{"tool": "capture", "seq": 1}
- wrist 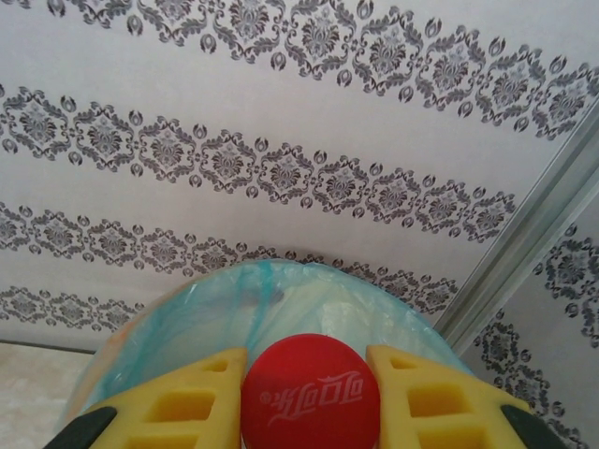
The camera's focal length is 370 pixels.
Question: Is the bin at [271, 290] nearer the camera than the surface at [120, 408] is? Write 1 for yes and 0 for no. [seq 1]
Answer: 0

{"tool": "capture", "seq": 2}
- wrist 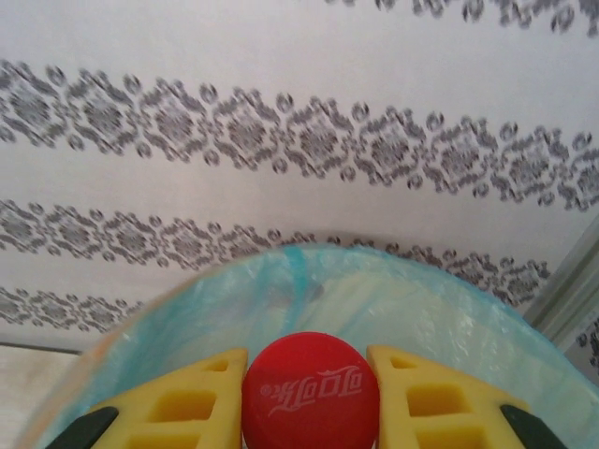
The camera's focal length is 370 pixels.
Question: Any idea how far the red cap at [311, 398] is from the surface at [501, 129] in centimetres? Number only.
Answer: 29.2

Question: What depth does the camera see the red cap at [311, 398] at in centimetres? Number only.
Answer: 7.2

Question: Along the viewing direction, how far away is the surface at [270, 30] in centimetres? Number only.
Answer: 25.6

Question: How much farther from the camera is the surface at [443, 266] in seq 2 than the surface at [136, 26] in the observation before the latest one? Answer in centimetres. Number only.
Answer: 8.5

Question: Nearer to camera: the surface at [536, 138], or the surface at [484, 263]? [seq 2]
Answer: surface at [536, 138]

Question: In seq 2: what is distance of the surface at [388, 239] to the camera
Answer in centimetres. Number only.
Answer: 36.5

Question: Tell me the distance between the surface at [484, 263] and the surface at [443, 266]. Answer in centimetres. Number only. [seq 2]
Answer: 4.1

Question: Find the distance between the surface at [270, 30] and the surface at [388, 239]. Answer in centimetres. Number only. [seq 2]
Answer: 21.5

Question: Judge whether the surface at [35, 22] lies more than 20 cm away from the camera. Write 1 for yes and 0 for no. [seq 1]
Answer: 1

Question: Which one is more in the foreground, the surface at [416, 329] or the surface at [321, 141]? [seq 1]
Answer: surface at [416, 329]

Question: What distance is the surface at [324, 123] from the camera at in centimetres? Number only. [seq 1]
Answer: 35.0

